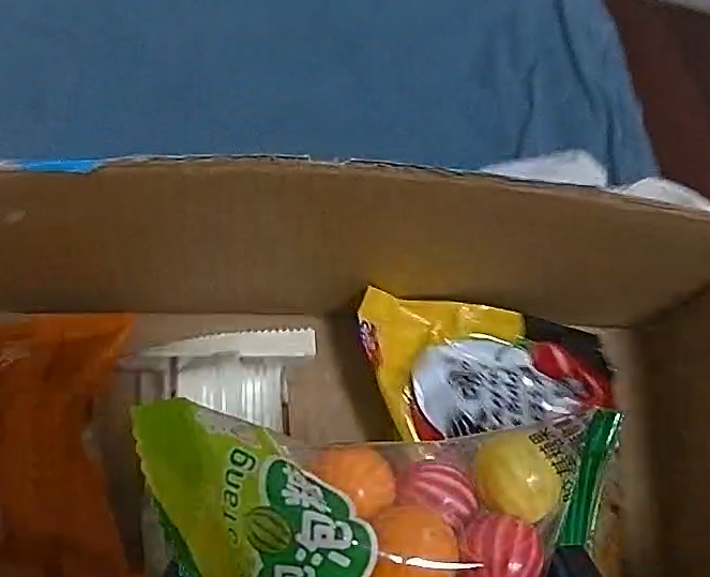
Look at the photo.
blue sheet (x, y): (201, 19)
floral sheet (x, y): Not visible
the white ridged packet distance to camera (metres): 0.235
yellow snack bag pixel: (459, 374)
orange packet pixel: (42, 501)
